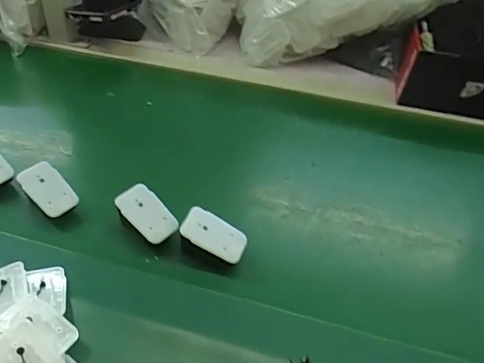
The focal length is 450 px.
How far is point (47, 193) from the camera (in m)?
0.52
